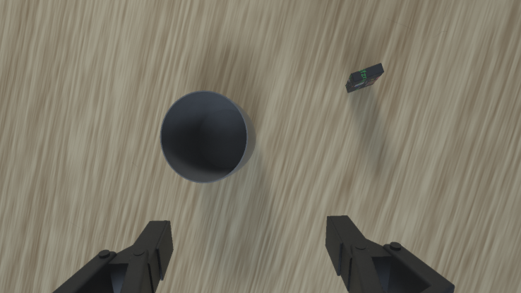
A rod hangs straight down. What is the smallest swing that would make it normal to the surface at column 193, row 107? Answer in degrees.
85 degrees

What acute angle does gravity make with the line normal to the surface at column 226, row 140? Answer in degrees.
0 degrees

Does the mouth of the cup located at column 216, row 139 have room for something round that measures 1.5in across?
Yes

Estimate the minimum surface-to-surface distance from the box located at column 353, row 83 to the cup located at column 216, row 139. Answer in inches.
3.9in

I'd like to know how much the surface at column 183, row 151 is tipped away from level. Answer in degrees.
84 degrees

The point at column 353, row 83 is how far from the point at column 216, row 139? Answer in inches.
6.4in

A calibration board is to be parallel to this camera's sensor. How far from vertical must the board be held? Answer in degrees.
80 degrees

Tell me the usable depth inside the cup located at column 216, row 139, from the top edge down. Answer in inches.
3.1in

